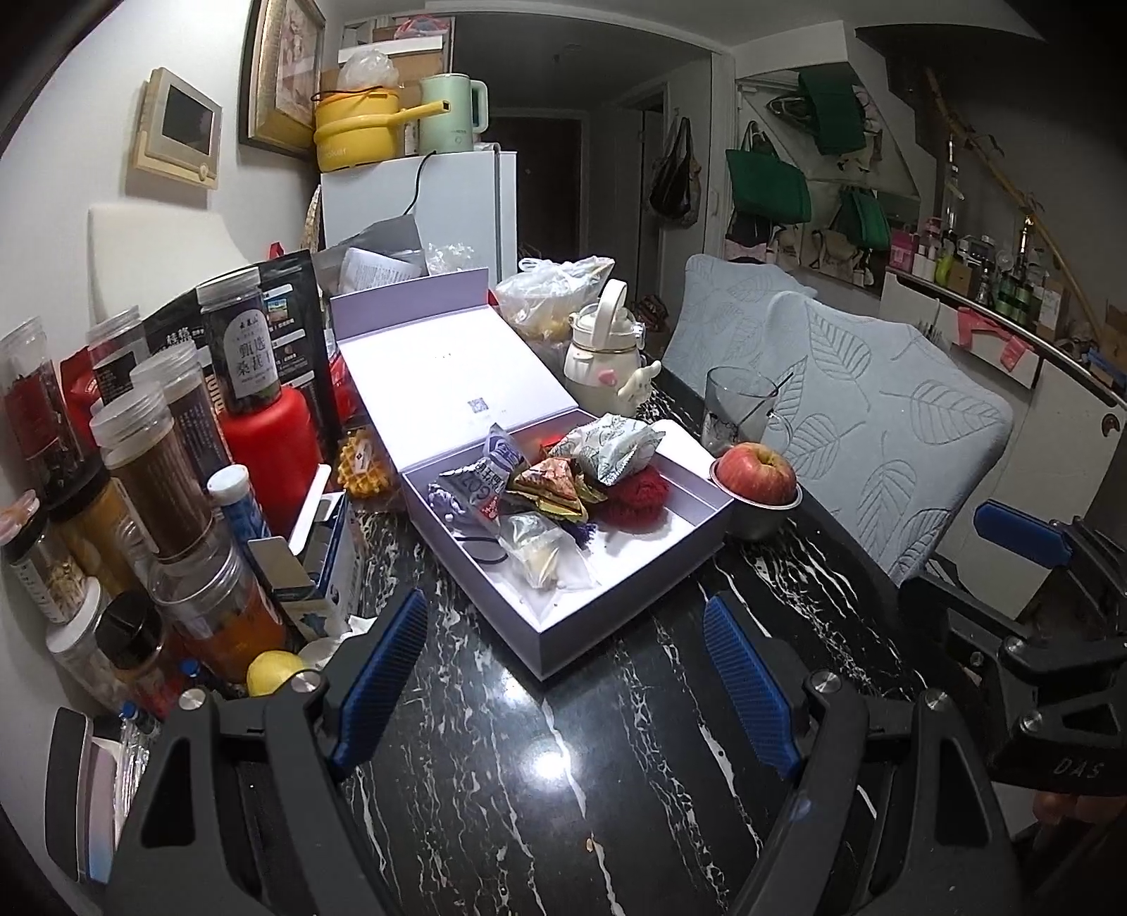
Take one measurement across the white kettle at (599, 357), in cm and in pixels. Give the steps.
Real size ≈ 10.8 cm
Edges: (563, 373), (644, 338)
Apparent size = sqrt((644 - 563)^2 + (373 - 338)^2) = 88 px
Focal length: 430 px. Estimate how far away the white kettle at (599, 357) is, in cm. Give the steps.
Distance = focal length * real size / apparent size = 430 * 10.8 / 88 = 52.8 cm
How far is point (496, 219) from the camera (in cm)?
97.2
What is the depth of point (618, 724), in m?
0.25
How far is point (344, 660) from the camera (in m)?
0.08
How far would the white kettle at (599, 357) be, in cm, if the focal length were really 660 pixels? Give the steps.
Distance = focal length * real size / apparent size = 660 * 10.8 / 88 = 81.0 cm
